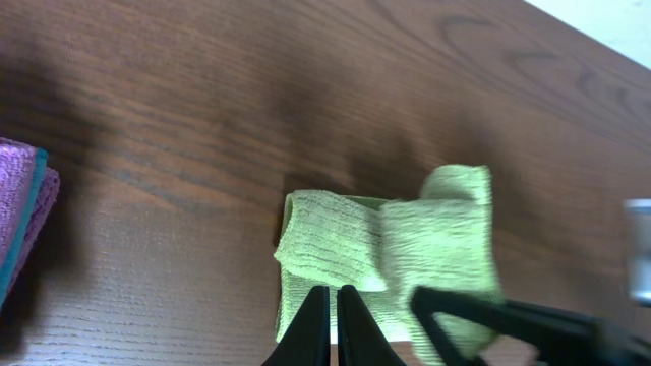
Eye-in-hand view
how far away is the spot at pixel (342,150) from the camera in this shot
Tell me briefly. -> Looking through the camera, the spot at pixel (342,150) is about 11.2 in away.
The spot at pixel (359,196) closer than 20 in to the lens? Answer yes or no. -> Yes
Could you estimate how far the spot at pixel (600,33) is from the camera? Tell me briefly. -> Measured from the camera, the spot at pixel (600,33) is 19.1 in away.
